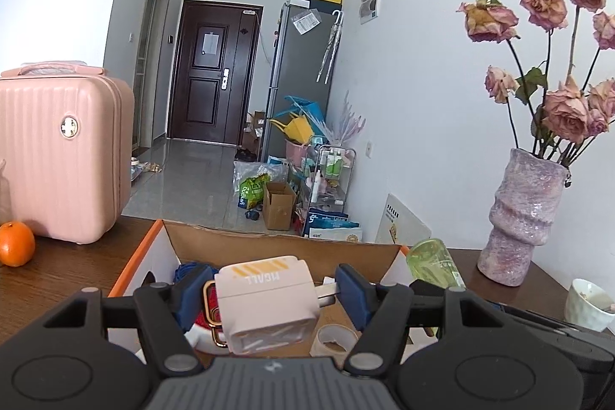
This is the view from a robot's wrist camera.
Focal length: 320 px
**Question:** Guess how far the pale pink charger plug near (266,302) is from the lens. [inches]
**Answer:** 4.9in.

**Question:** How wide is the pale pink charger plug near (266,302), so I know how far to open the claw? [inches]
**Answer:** 1.6in.

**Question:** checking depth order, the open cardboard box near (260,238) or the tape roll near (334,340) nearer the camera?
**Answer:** The tape roll.

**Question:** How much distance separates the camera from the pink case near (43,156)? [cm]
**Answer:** 33.3cm.

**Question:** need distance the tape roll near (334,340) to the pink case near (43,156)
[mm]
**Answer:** 412mm.

